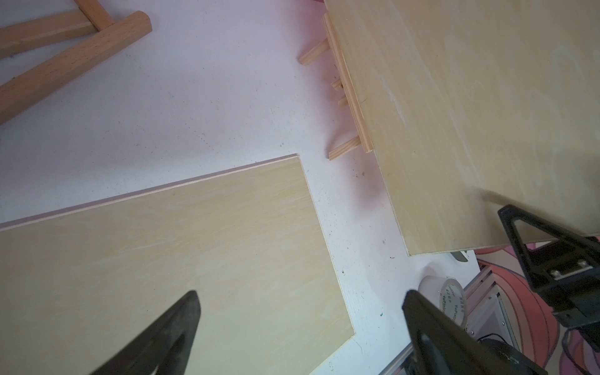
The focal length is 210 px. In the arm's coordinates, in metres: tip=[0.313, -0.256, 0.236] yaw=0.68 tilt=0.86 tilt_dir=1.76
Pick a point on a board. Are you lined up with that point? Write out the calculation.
Board: at (222, 235)
Where the gripper would land if it went straight down: (222, 265)
Error right in the image ≈ -0.005 m
Error up in the image ≈ 0.037 m
Image right, in the arm's axes = (cos(yaw), sin(yaw)) = (cos(0.68), sin(0.68)) = (0.778, 0.629)
Image up, in the arm's axes = (-sin(yaw), cos(yaw)) = (-0.629, 0.778)
Move = error right × image right + error up × image up = -0.005 × (0.778, 0.629) + 0.037 × (-0.629, 0.778) = (-0.027, 0.026) m
New position = tip + move = (0.313, -0.256) + (-0.027, 0.026) = (0.286, -0.230) m
Distance to move = √((-0.027)² + 0.026²) = 0.037 m
Lined up (within 0.02 m)? 0.037 ≥ 0.02, so no
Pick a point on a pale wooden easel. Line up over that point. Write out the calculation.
Pale wooden easel: at (330, 43)
Where the gripper would land if it went straight down: (222, 265)
Error right in the image ≈ 0.137 m
Error up in the image ≈ 0.346 m
Image right, in the arm's axes = (cos(yaw), sin(yaw)) = (cos(0.68), sin(0.68)) = (0.778, 0.629)
Image up, in the arm's axes = (-sin(yaw), cos(yaw)) = (-0.629, 0.778)
Move = error right × image right + error up × image up = 0.137 × (0.778, 0.629) + 0.346 × (-0.629, 0.778) = (-0.111, 0.355) m
New position = tip + move = (0.313, -0.256) + (-0.111, 0.355) = (0.202, 0.099) m
Distance to move = √((-0.111)² + 0.355²) = 0.372 m
Lined up before moving (within 0.02 m)? 0.372 ≥ 0.02, so no
